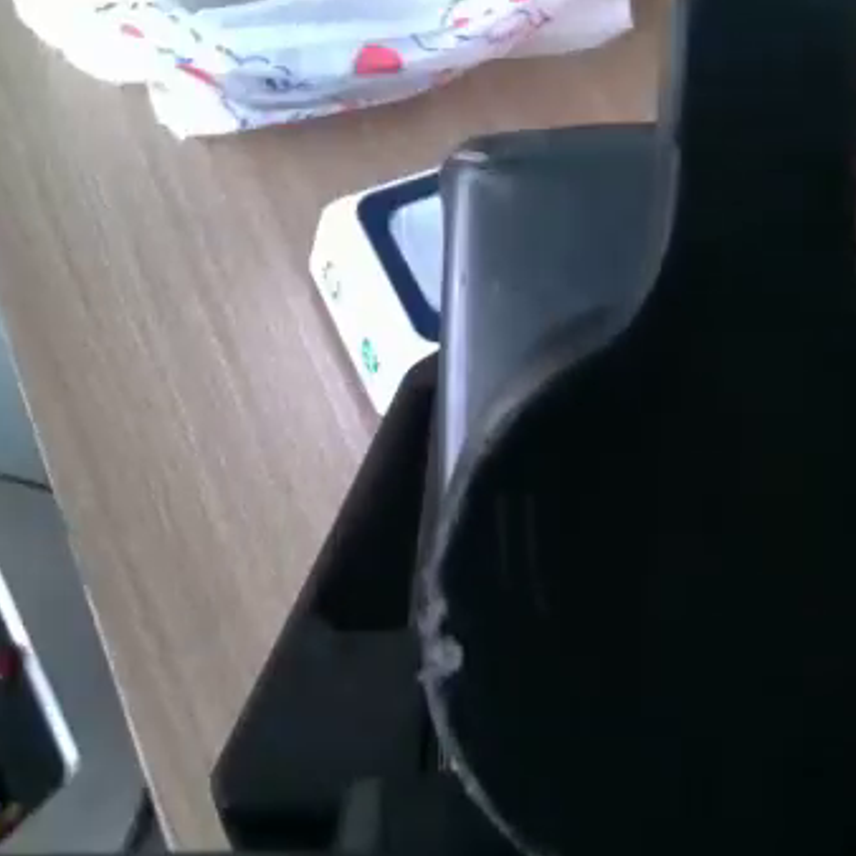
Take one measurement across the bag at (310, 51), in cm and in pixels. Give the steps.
Physical size ≈ 27.7 cm
Edge pixels: (62, 51), (560, 51)
Apparent size = 560 − 62 = 498 px
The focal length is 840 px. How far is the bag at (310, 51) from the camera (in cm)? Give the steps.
Depth = focal length × physical size ÷ apparent size = 840 × 27.7 ÷ 498 = 46.7 cm
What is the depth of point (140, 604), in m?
0.34
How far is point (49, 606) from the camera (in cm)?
79.0
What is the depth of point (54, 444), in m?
0.36
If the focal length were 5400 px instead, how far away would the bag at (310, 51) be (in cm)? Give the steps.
Depth = focal length × physical size ÷ apparent size = 5400 × 27.7 ÷ 498 = 300.4 cm
